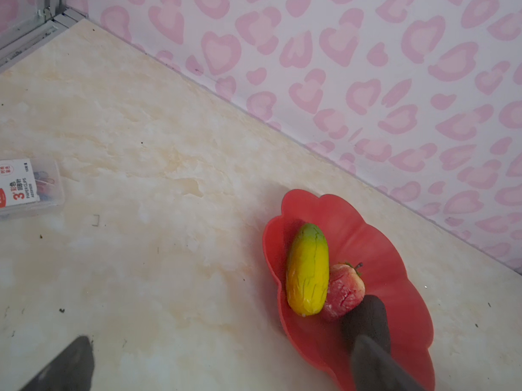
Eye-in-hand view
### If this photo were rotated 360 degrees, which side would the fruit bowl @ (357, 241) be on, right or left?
right

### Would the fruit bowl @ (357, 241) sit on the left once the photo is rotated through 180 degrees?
yes

